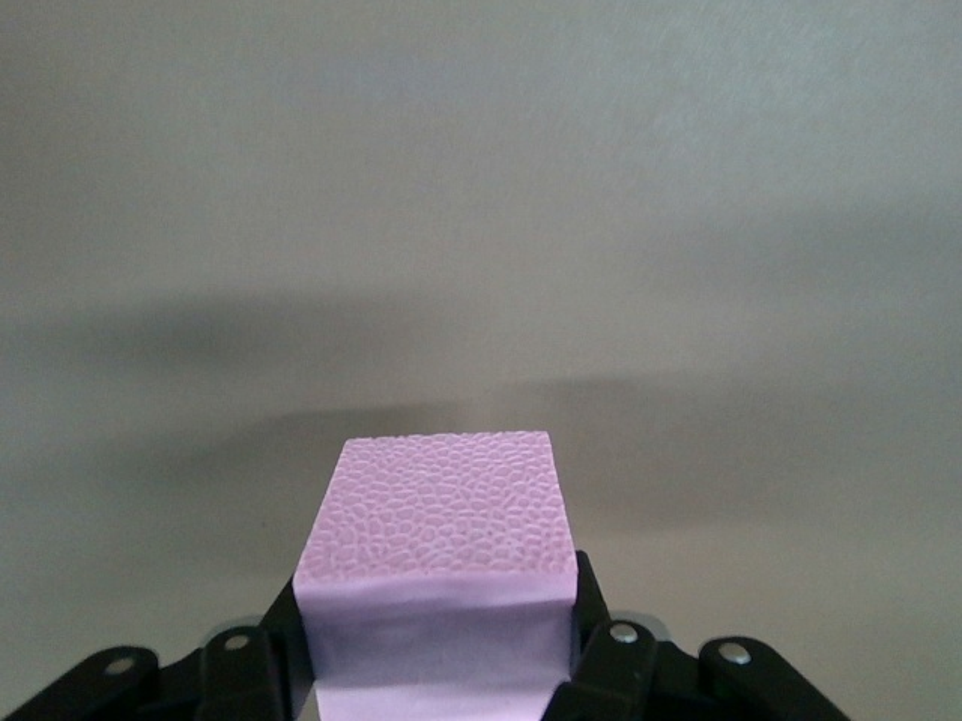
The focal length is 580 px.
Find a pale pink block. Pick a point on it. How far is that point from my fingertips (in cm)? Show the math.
Where the fingertips would meet: at (446, 574), depth ≈ 16.4 cm
Pale pink block: at (436, 579), depth ≈ 11.5 cm
Forward = object depth - fingertip depth = 11.5 - 16.4 = -4.9 cm
Right of the fingertips ≈ 0.1 cm
Down from the fingertips ≈ -1.7 cm
Distance = √(forward² + right² + down²) = √((-4.9)² + 0.1² + (-1.7)²) = 5.2 cm
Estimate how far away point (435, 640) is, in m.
0.119
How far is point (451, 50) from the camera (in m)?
0.222
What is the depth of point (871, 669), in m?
0.299
